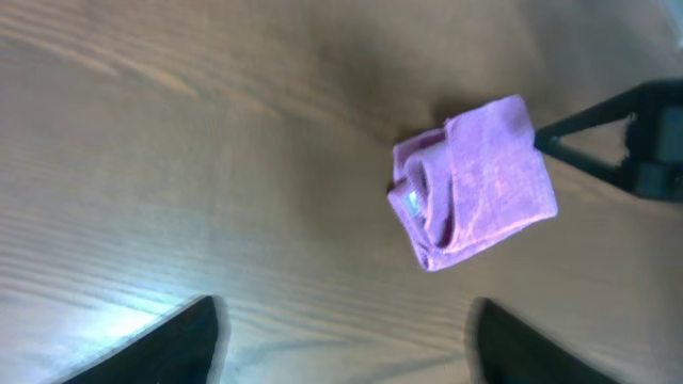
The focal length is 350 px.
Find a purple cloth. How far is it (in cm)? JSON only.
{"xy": [471, 193], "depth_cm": 31.7}
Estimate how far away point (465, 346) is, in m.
0.33
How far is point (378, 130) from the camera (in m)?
0.33
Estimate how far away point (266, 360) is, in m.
0.28
